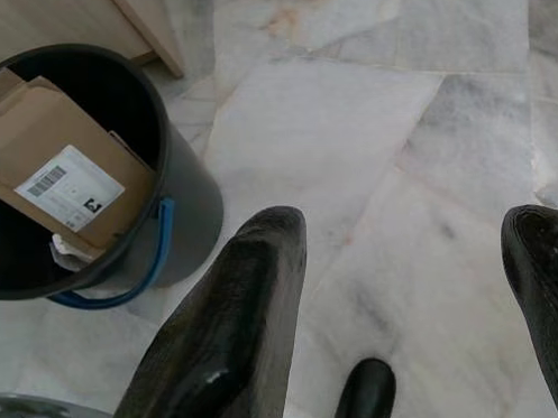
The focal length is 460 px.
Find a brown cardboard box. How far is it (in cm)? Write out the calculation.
Pixel: (49, 163)
Opposite edges: (19, 210), (83, 111)
Span in the image = √((83 − 19)² + (210 − 111)²) = 118 px
Physical span ≈ 13.3 cm
Depth = focal length × physical span / span in the image = 460 × 13.3 / 118 = 51.8 cm
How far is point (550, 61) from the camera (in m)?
0.74
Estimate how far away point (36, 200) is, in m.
0.52
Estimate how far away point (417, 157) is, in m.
0.71
